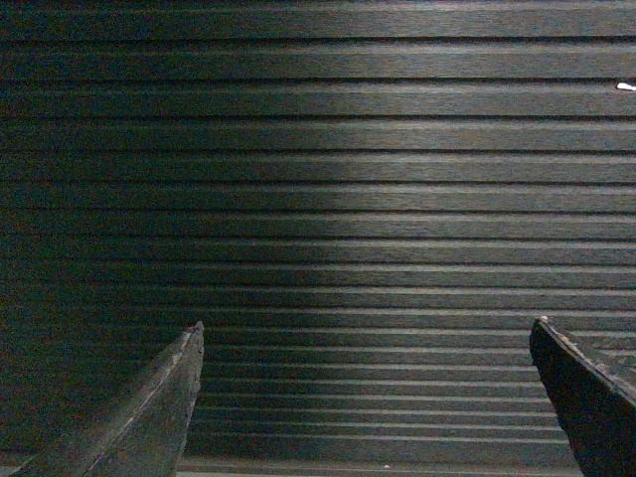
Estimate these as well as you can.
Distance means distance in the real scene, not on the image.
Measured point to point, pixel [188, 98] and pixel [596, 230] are 30 cm apart.
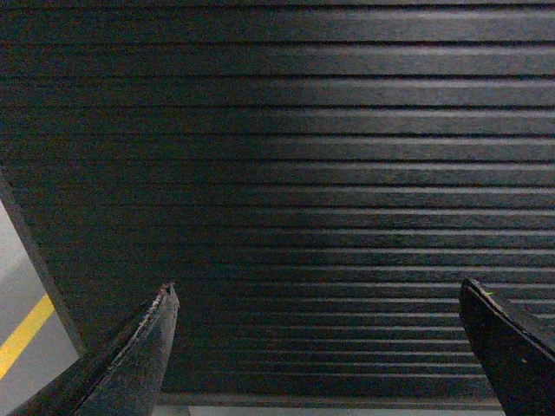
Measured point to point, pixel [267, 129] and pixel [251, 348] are 25 cm apart.
